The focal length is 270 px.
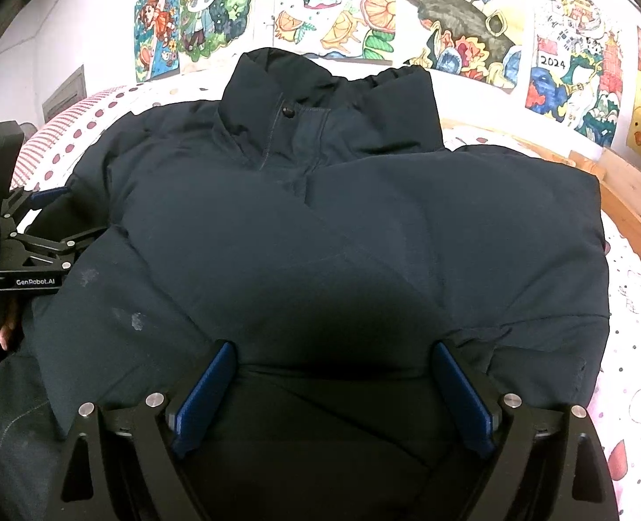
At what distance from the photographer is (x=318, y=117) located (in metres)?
0.250

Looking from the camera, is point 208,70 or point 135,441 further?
point 208,70

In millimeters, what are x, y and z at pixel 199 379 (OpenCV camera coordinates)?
(-44, 42, 83)

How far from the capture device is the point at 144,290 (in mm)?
124

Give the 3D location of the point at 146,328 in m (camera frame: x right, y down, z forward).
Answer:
(-0.091, 0.034, 0.117)

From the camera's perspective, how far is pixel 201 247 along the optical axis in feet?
0.421

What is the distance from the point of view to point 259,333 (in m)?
0.117

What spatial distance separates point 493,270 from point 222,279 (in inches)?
5.46

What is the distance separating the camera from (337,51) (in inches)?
17.42

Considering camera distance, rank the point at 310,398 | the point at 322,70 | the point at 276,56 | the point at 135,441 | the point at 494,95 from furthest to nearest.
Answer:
1. the point at 494,95
2. the point at 322,70
3. the point at 276,56
4. the point at 310,398
5. the point at 135,441

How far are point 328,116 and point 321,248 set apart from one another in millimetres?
186

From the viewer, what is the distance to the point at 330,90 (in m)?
0.276

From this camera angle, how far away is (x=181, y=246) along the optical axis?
0.424ft

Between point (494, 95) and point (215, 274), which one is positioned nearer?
point (215, 274)

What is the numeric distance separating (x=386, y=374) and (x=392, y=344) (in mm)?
15

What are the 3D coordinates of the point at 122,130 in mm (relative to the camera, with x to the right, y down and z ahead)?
(-238, -157, 232)

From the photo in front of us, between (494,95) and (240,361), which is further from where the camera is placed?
(494,95)

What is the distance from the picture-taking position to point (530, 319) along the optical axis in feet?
0.369

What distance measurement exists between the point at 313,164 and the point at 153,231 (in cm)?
13.8

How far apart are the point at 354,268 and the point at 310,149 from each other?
0.507 feet

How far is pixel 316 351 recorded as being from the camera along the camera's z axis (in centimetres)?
11.4

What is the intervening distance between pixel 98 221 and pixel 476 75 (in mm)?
625

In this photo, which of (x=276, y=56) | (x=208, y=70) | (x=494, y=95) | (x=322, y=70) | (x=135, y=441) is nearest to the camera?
(x=135, y=441)
